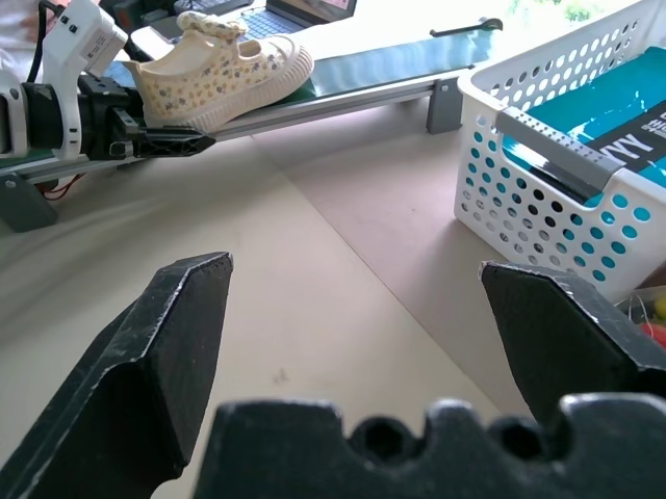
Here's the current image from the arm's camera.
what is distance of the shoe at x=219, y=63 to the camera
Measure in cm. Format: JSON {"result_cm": 35.6}
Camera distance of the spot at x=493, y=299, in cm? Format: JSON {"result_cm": 9.7}
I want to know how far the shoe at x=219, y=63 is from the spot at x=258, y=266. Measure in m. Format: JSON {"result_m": 0.181}
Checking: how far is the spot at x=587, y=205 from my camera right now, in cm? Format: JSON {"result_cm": 25.8}
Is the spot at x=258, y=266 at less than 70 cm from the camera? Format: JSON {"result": true}
